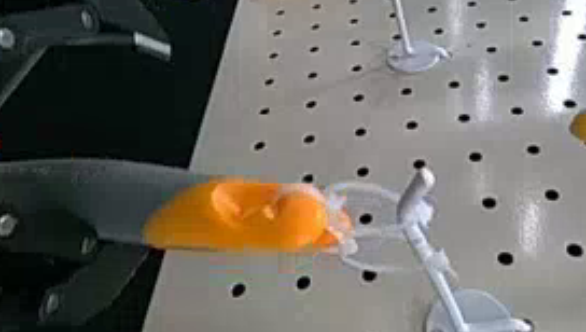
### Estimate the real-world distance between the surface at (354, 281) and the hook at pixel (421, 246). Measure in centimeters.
8.7 centimetres

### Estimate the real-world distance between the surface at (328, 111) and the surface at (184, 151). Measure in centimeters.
11.5 centimetres

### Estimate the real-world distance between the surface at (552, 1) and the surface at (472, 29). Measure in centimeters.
6.6 centimetres

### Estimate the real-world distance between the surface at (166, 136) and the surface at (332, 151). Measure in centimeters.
15.1 centimetres

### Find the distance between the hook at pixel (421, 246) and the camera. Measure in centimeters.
12.2 centimetres

